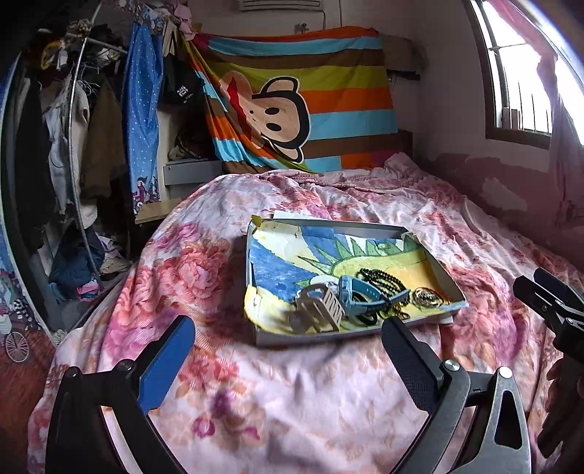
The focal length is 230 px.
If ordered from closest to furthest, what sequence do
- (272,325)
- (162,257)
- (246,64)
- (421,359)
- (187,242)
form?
1. (421,359)
2. (272,325)
3. (162,257)
4. (187,242)
5. (246,64)

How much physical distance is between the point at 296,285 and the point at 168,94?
129.4cm

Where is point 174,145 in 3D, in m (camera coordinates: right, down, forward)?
(-0.768, -0.734, 1.248)

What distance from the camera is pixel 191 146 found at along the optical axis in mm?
1209

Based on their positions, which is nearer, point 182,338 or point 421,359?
point 421,359

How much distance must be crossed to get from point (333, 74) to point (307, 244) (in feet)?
5.321

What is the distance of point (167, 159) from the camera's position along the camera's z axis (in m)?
1.212

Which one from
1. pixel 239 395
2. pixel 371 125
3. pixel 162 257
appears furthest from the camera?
pixel 371 125

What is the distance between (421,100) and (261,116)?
4.724ft

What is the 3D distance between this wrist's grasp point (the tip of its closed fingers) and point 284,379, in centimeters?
13.4

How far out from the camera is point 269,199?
570 mm

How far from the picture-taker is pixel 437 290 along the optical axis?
34.9cm

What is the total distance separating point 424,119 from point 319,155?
1059 mm

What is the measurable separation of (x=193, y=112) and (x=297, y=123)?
73.0 centimetres

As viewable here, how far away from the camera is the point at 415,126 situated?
1.567 meters

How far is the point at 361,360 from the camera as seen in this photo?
0.237 meters

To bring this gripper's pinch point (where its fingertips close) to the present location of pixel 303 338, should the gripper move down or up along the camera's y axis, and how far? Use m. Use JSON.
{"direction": "down", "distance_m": 0.058}

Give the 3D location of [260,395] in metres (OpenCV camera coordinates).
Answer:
(-0.028, 0.139, 0.189)

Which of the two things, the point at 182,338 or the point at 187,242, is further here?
the point at 187,242

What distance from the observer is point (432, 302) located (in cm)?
31.6

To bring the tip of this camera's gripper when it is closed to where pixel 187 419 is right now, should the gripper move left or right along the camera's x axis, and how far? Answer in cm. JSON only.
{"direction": "left", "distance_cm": 9.3}

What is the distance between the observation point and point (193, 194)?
71.2 cm

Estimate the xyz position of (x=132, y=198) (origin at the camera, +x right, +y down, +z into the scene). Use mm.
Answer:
(-707, -254, 819)

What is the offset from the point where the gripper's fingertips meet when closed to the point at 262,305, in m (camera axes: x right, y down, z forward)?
(-0.032, 0.029, 0.144)

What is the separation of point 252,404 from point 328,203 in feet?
2.688

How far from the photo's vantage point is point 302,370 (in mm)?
228

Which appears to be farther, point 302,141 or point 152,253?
point 302,141
